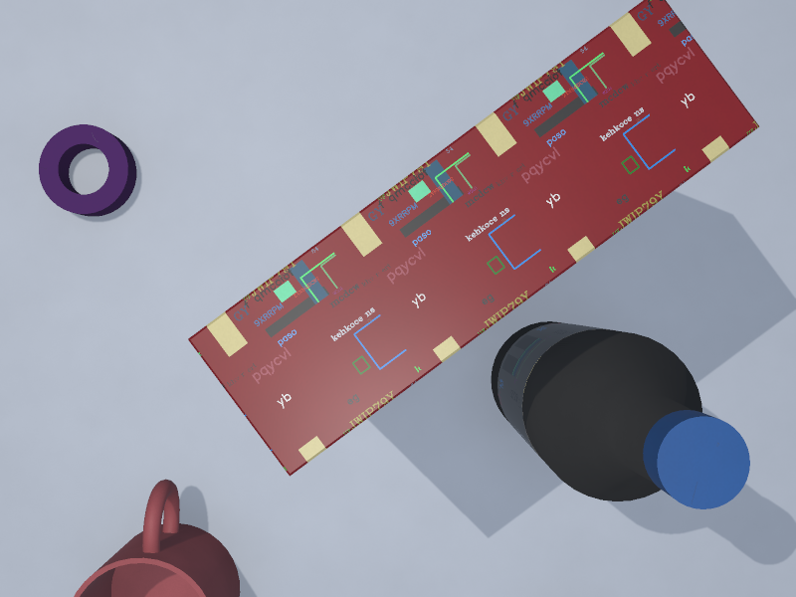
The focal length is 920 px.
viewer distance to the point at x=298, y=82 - 23.5in
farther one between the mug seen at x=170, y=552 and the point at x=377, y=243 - the mug seen at x=170, y=552
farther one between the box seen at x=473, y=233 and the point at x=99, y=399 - the point at x=99, y=399
